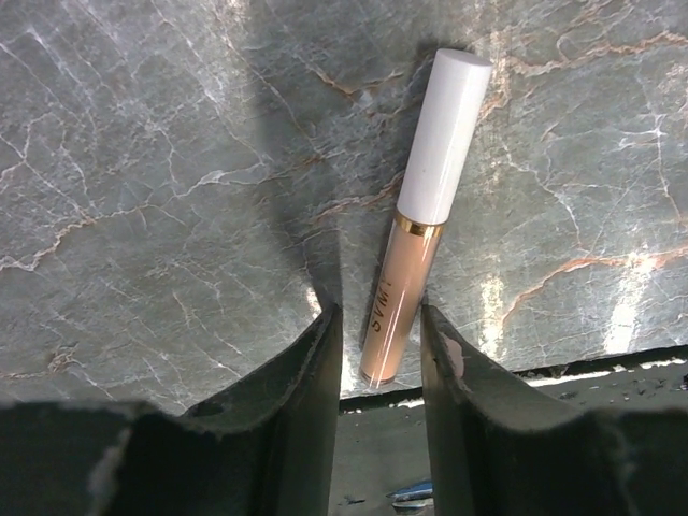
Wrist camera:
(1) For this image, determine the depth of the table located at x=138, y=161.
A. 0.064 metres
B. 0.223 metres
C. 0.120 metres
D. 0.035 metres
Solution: C. 0.120 metres
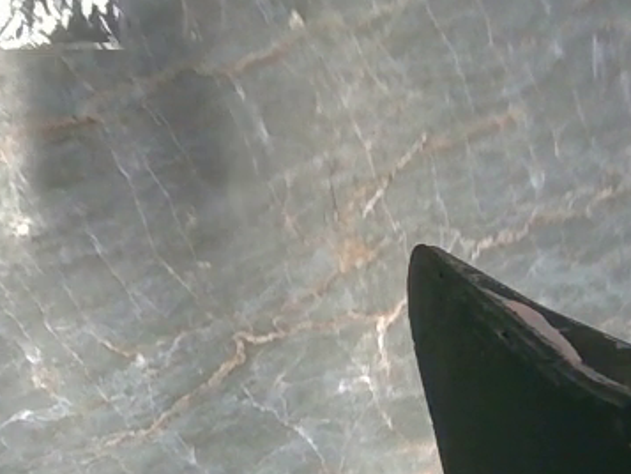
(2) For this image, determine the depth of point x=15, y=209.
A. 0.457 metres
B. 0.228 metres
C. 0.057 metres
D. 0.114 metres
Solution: B. 0.228 metres
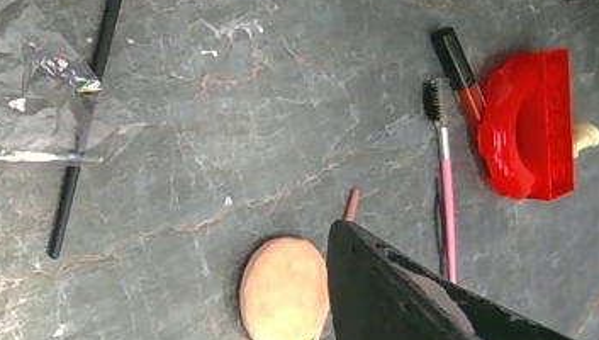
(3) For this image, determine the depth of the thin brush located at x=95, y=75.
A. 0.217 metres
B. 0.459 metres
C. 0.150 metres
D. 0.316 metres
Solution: D. 0.316 metres
